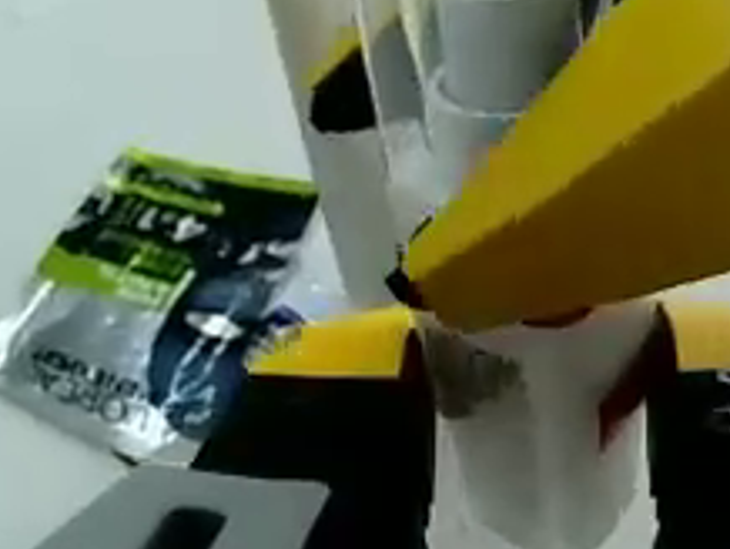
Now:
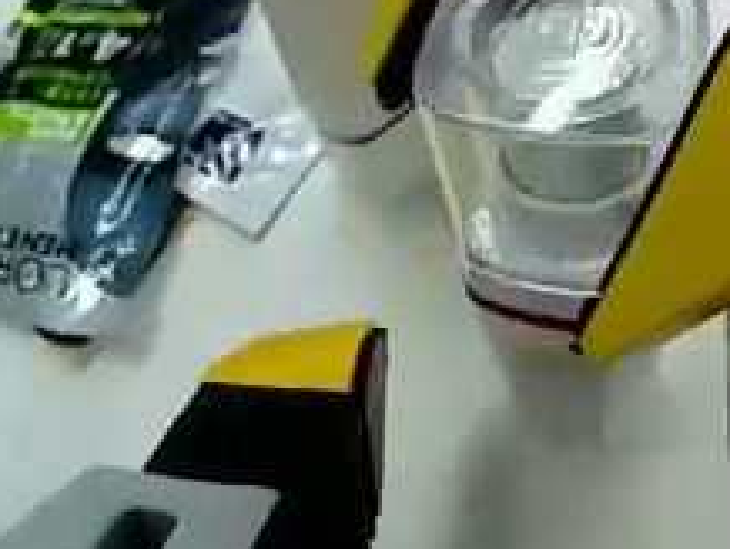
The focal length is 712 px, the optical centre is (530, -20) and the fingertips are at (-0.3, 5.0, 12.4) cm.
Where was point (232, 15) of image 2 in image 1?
[297, 222]
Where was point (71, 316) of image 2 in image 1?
[148, 448]
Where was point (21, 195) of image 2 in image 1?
[107, 344]
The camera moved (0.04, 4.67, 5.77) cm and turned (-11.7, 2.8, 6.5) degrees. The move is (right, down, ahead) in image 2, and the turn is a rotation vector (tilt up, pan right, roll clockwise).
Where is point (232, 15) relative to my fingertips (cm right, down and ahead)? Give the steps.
Match in image 1: (297, 222)
Lens distortion: too large to triangulate
Depth ≈ 24.8 cm
Right of the camera ≈ -11.1 cm
Down from the camera ≈ 1.3 cm
Offset = (right, down, depth) − fingertips = (-11.1, 1.3, 24.8) − (-0.3, 5.0, 12.4) = (-10.8, -3.7, 12.4) cm
Would the fingertips close on that exact spot? no
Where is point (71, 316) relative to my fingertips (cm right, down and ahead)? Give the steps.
Match in image 1: (148, 448)
Lens distortion: too large to triangulate
Depth ≈ 14.9 cm
Right of the camera ≈ -12.6 cm
Down from the camera ≈ 9.2 cm
Offset = (right, down, depth) − fingertips = (-12.6, 9.2, 14.9) − (-0.3, 5.0, 12.4) = (-12.3, 4.2, 2.5) cm
Would the fingertips close on that exact spot? no
